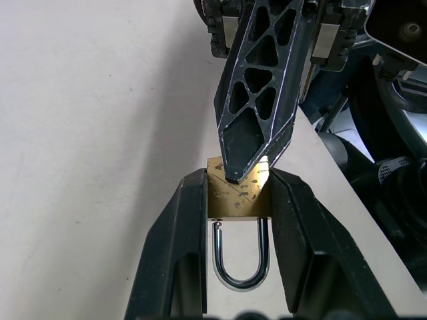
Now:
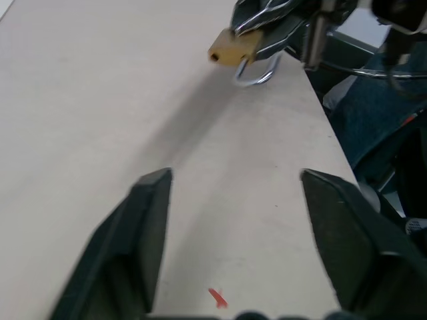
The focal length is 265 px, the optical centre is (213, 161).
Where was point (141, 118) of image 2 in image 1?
[45, 170]
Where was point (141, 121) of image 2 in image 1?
[47, 174]
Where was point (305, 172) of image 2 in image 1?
on the gripper
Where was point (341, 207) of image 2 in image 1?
on the gripper
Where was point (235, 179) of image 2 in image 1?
hidden
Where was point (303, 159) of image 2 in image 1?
hidden
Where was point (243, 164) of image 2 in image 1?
hidden
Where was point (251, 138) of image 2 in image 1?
[201, 143]
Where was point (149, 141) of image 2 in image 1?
[69, 203]
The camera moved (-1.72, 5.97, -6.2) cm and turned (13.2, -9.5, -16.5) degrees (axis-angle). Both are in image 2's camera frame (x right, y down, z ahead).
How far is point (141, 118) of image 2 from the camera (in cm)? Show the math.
Match in image 1: (45, 170)
Lens distortion: small
With the camera's turn undone = (45, 170) rotated by (-13.2, 9.5, 16.5) degrees = (95, 189)
Shift in y = 189 − 118 = 71 px
Pixels from centre = 189 − 161 = 28 px
Depth = (focal length × move down − pixels from centre × move ahead) / shift = (265 × 5.97 − 28 × (-6.2)) / 71 = (1582.05 − (-173.6)) / 71 = 1755.65 / 71 = 24.7 cm
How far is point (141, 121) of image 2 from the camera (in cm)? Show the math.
Match in image 1: (47, 174)
Lens distortion: small
With the camera's turn undone = (47, 174) rotated by (-13.2, 9.5, 16.5) degrees = (95, 193)
Shift in y = 193 − 121 = 72 px
Pixels from centre = 193 − 161 = 32 px
Depth = (focal length × move down − pixels from centre × move ahead) / shift = (265 × 5.97 − 32 × (-6.2)) / 72 = (1582.05 − (-198.4)) / 72 = 1780.45 / 72 = 24.7 cm
